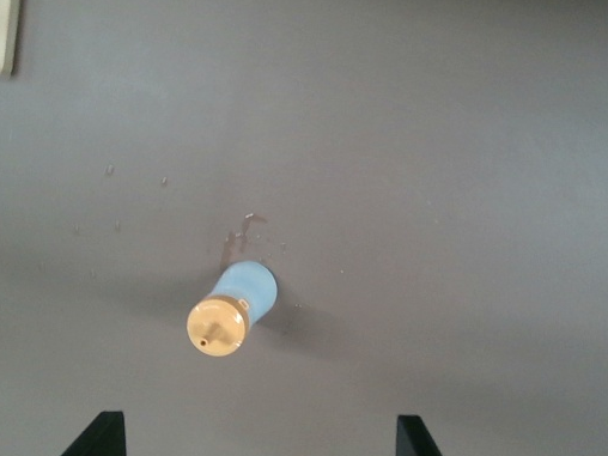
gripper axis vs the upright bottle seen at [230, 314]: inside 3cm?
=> nope
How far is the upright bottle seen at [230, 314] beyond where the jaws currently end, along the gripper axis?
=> approximately 246mm
